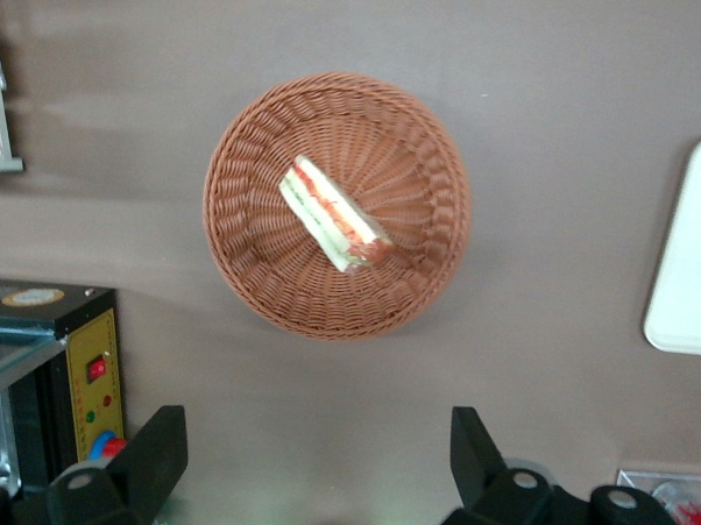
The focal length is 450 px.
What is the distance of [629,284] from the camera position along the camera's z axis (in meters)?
0.550

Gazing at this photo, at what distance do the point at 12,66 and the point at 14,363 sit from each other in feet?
1.128

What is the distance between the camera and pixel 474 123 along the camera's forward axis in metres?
0.514

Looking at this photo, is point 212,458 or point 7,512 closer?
point 7,512

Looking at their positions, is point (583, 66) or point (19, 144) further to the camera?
point (19, 144)

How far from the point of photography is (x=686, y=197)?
1.701 feet

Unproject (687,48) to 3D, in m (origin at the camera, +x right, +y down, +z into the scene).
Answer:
(0.364, -0.231, 0.485)

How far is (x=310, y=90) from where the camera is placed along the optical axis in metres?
0.466

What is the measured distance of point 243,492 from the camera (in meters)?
0.649

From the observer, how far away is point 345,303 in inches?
21.86

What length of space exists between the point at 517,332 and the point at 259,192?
366 mm

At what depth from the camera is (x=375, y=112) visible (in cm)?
49.4

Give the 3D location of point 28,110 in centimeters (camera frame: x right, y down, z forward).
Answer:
(-37.8, -17.9, 53.4)

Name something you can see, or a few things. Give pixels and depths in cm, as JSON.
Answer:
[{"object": "sandwich", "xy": [330, 214], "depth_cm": 45.5}, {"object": "round reddish-brown basket", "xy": [248, 275], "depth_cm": 53.9}, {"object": "cream tray", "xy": [693, 252], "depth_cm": 53.3}, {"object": "black appliance", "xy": [50, 380], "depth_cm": 47.8}]

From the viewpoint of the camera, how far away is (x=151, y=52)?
0.513 metres

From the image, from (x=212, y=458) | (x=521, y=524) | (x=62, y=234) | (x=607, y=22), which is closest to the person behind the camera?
(x=521, y=524)

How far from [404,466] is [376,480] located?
46 mm

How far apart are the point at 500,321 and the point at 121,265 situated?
48.6 centimetres
